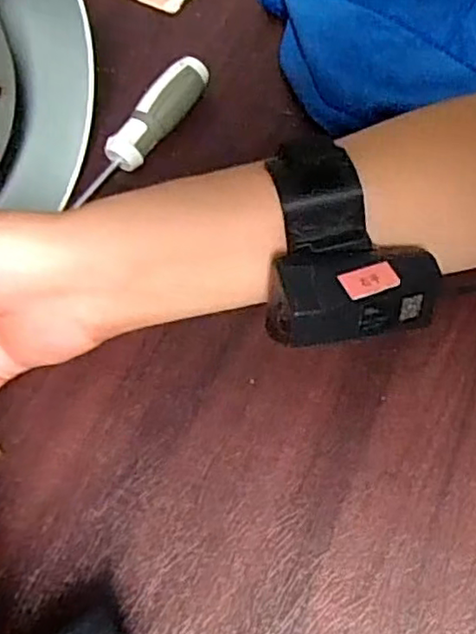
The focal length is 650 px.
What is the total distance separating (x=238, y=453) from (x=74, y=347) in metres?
0.102

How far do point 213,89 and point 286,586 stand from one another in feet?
1.022

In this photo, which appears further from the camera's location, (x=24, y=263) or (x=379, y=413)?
(x=379, y=413)

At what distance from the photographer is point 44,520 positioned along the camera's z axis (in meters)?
0.338

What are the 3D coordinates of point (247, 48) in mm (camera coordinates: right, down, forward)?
(8, -195, 455)

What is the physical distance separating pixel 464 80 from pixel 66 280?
29.5 centimetres

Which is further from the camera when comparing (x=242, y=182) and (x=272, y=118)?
(x=272, y=118)

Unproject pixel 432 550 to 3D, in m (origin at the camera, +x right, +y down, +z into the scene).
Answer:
(0.092, 0.107, 0.300)

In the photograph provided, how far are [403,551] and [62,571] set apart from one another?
0.155m

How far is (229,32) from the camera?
465mm

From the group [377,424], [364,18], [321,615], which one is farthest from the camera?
[364,18]

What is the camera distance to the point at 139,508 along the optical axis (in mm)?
332

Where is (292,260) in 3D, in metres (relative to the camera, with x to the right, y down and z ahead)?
(0.022, -0.022, 0.245)

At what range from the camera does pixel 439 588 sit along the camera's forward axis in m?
0.293

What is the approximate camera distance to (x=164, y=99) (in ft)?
1.363

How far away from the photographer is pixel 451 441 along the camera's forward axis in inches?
12.49

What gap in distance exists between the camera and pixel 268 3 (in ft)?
1.537

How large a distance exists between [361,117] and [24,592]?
31.1cm

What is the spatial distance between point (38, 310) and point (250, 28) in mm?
301

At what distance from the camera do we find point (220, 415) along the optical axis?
1.129ft

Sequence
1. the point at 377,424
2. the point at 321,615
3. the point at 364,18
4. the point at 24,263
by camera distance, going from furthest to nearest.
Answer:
the point at 364,18 > the point at 377,424 > the point at 321,615 > the point at 24,263

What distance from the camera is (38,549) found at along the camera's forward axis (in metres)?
0.332

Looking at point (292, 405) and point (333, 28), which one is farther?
point (333, 28)
